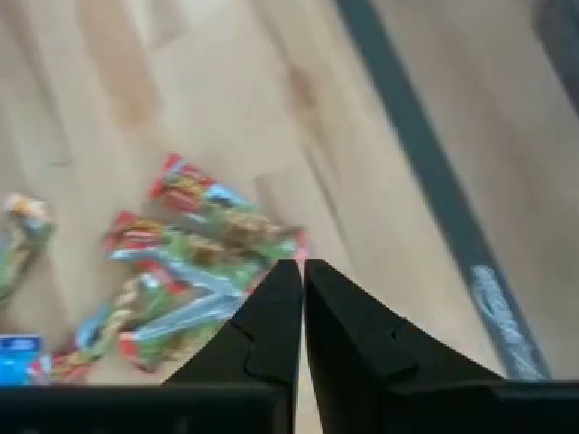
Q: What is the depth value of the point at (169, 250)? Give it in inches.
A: 13.6 in
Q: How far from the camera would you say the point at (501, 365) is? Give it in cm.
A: 32.2 cm
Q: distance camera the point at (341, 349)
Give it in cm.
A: 7.7 cm
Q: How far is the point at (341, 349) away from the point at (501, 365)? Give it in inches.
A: 11.2 in
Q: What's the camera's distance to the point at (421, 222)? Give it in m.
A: 0.336 m
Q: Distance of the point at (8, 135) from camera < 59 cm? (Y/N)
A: Y
